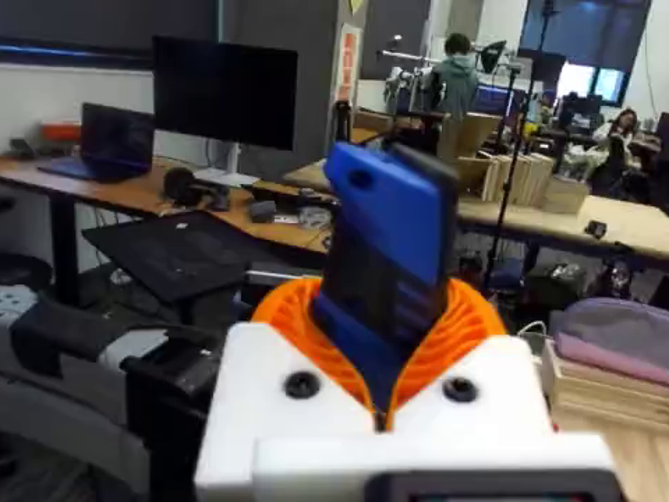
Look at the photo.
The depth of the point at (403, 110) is 12.0 feet.
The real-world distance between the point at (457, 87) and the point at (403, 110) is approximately 1.7 feet.
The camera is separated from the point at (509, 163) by 6.9 feet.
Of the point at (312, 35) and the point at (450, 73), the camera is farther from the point at (450, 73).
